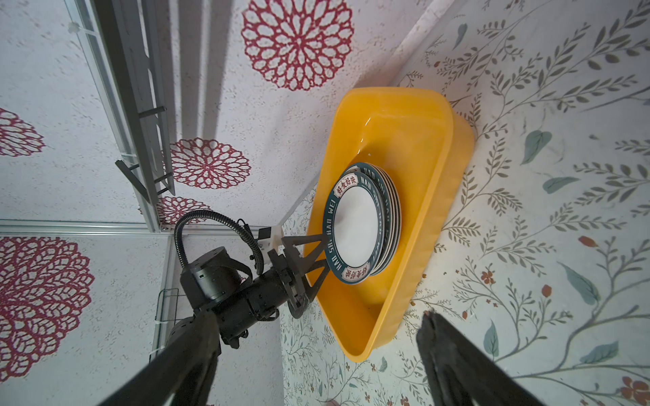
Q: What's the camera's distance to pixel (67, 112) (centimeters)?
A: 38.7 cm
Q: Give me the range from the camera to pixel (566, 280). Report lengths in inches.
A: 7.5 in
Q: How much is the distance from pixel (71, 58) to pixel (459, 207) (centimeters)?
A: 55.6 cm
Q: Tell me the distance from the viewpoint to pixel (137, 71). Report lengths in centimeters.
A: 23.6 cm
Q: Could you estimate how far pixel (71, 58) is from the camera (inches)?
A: 12.5 in
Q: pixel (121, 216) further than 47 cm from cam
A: yes
